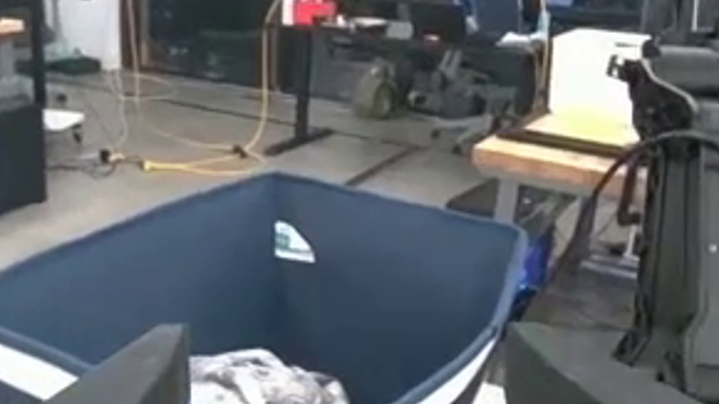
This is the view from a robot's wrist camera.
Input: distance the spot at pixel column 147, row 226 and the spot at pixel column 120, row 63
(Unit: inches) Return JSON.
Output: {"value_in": 217.5}
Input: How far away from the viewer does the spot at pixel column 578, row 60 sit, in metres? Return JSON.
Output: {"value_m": 2.511}
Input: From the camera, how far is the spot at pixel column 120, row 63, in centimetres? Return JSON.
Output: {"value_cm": 584.2}
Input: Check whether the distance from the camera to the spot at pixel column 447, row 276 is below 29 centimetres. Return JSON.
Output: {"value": false}
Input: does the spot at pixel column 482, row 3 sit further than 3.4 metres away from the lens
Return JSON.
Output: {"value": true}
